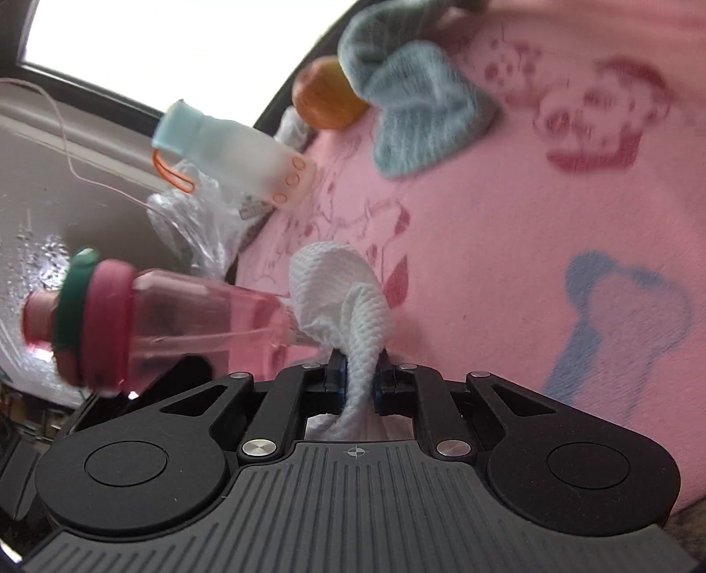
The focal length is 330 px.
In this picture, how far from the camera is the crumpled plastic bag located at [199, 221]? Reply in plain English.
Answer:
It's 32.4 cm away.
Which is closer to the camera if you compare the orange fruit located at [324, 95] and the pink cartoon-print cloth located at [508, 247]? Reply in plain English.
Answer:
The pink cartoon-print cloth sits closer.
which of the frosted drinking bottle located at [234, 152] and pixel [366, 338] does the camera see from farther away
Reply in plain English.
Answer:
I'd go with the frosted drinking bottle located at [234, 152].
